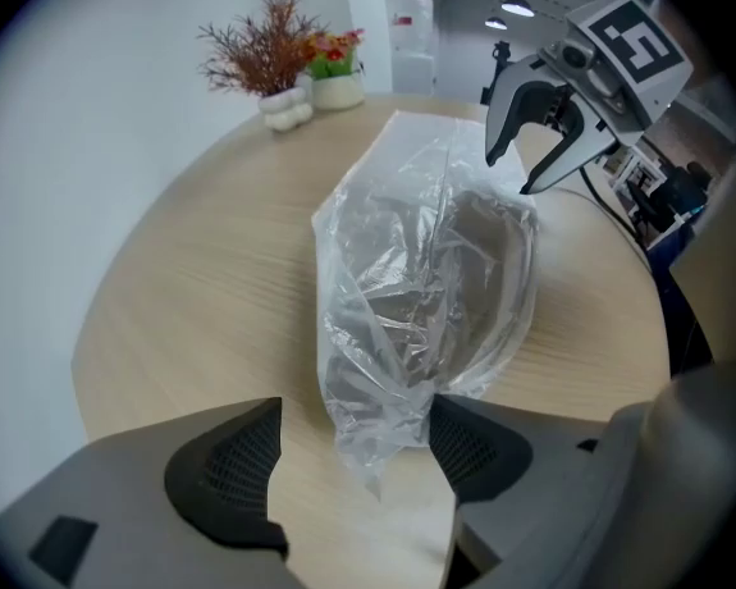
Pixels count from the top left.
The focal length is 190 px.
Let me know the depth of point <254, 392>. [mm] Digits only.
113
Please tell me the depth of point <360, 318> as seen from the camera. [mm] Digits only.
112
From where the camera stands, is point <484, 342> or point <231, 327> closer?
point <484, 342>
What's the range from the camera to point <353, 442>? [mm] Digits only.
95
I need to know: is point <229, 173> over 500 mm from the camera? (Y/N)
N
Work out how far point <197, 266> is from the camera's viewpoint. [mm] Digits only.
172
